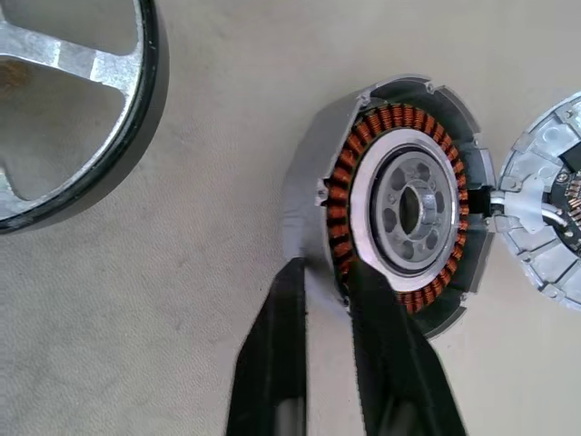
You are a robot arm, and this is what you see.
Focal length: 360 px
> Find the depth of pixel (119, 315).
A: 3.0 in
B: 6.1 in
C: 2.1 in
D: 4.3 in
D
> Tell me which of pixel (518, 200) and pixel (386, 337) is more distant from the lens.
A: pixel (386, 337)
B: pixel (518, 200)
B
> Determine the distance from pixel (136, 112) to pixel (231, 42).
A: 3.7 in
B: 1.2 in
C: 1.8 in
D: 2.5 in
D
